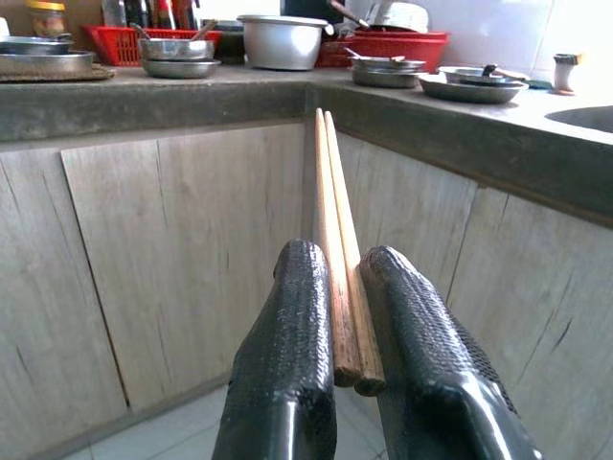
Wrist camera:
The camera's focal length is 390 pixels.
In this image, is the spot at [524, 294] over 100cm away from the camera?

No.

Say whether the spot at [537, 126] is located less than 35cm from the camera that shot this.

No.

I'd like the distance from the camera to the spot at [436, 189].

64.9cm.

